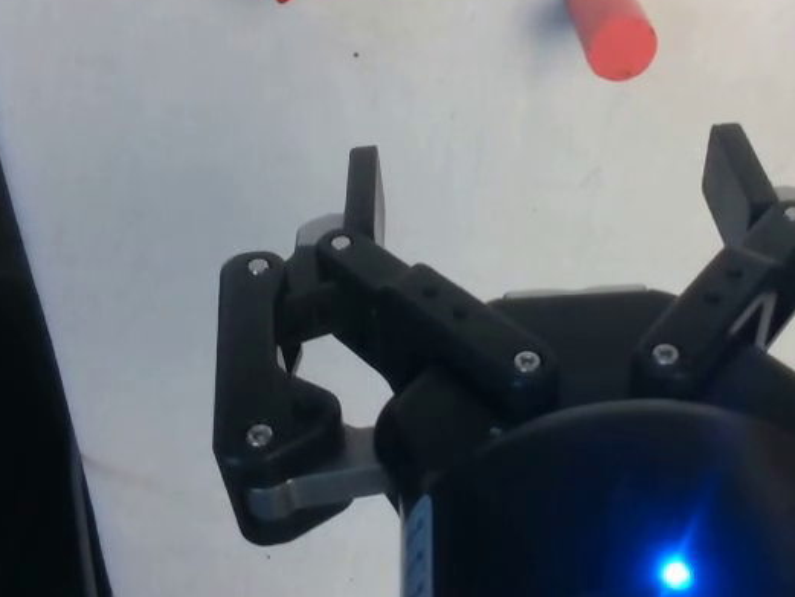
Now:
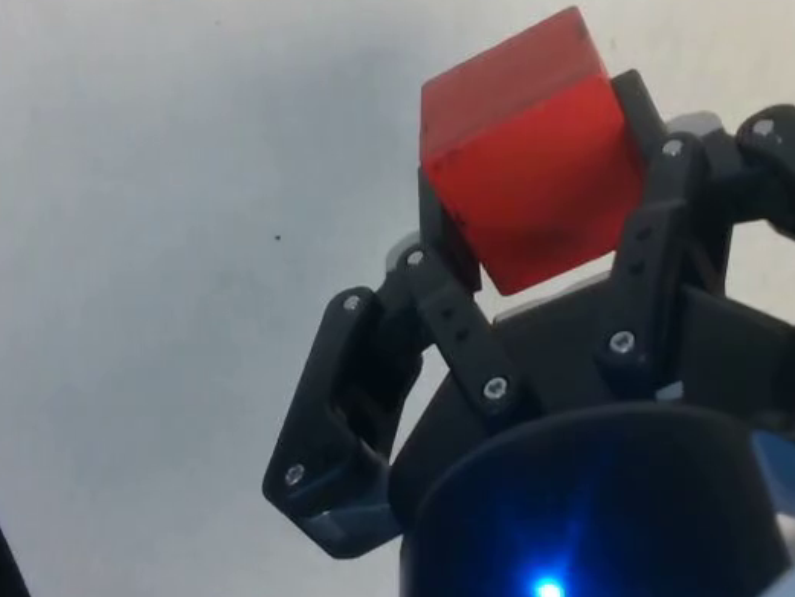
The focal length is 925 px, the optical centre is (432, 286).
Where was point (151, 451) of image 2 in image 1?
[203, 256]
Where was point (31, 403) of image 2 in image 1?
[95, 196]
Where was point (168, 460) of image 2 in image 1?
[217, 267]
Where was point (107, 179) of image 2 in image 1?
out of view
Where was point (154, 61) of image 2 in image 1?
out of view
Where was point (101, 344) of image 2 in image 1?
[171, 142]
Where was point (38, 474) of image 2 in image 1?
[92, 268]
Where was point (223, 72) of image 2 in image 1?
out of view
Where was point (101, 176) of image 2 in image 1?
out of view
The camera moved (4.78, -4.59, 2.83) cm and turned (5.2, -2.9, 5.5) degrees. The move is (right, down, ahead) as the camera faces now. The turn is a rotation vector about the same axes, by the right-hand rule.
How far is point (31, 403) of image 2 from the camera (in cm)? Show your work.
Same point in image 1: (95, 196)
Lens distortion: small
Without the rotation = (95, 196) rotated by (-5.2, 2.9, -5.5) degrees = (145, 311)
Shift in x = 145 - 31 = 114 px
Pixels from centre = 145 - 432 = -287 px
Depth = (focal length * move right - pixels from centre * move ahead) / shift = (925 * 4.78 - (-287) * 2.83) / 114 = (4421.5 - (-812.21)) / 114 = 5233.71 / 114 = 45.9 cm
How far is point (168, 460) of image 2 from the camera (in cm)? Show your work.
Same point in image 1: (217, 267)
Lens distortion: small
Without the rotation = (217, 267) rotated by (-5.2, 2.9, -5.5) degrees = (268, 369)
Shift in x = 268 - 168 = 100 px
Pixels from centre = 268 - 432 = -164 px
Depth = (focal length * move right - pixels from centre * move ahead) / shift = (925 * 4.78 - (-164) * 2.83) / 100 = (4421.5 - (-464.12)) / 100 = 4885.62 / 100 = 48.9 cm
